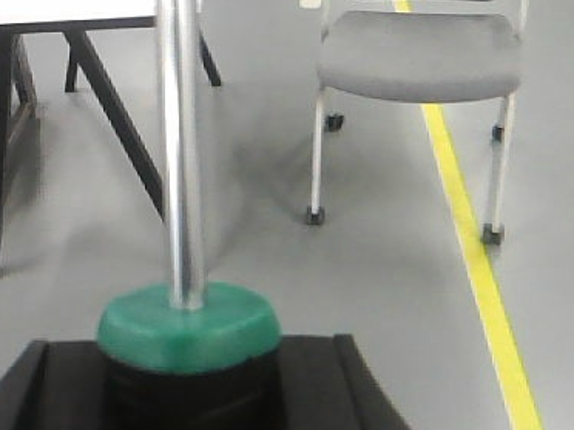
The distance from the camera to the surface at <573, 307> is 6 feet.
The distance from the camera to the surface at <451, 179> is 7 feet.
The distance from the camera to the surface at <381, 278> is 6 feet.
